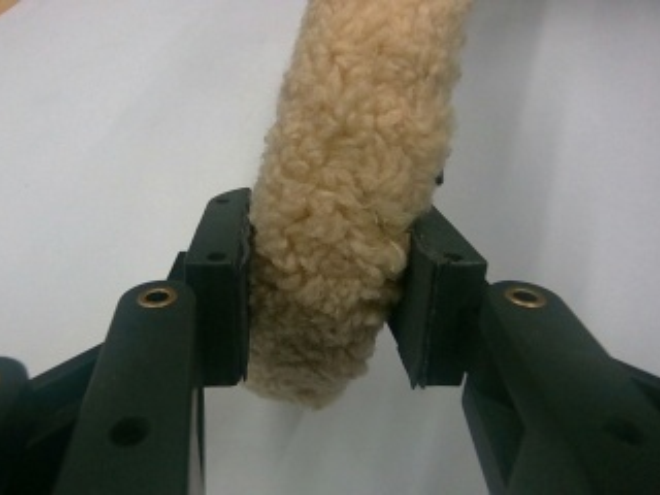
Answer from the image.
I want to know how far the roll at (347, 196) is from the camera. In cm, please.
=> The roll at (347, 196) sits about 9.1 cm away.
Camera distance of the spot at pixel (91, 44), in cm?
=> Maybe 35.2 cm.
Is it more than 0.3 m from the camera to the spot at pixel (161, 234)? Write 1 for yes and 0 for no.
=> 0
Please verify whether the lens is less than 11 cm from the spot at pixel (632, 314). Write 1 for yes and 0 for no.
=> 0
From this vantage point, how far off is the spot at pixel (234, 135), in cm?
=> About 26.0 cm.
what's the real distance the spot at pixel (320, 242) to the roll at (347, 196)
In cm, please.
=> Estimated: 1.1 cm.
